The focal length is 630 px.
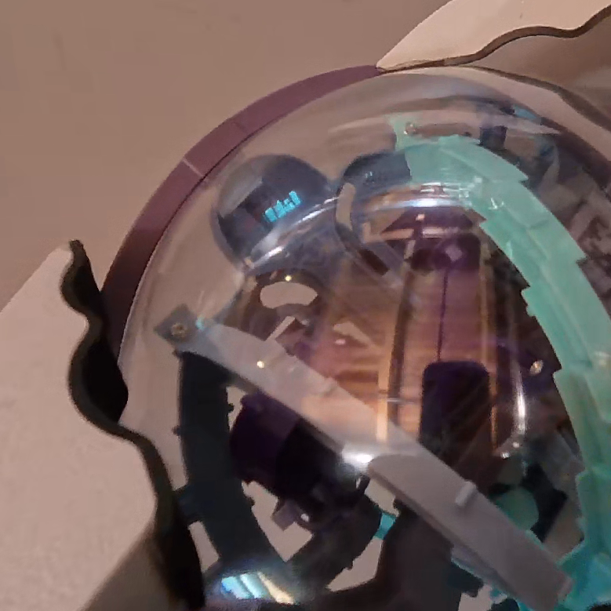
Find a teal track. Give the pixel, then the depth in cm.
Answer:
(560, 313), 9.8 cm

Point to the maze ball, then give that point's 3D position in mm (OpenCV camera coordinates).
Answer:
(430,346), at (22, 7, 105)

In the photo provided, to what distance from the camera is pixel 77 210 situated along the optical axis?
29.2cm

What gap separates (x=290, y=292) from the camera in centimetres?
11.6

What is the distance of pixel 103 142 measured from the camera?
0.289 m

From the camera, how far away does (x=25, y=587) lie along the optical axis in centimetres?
7.2
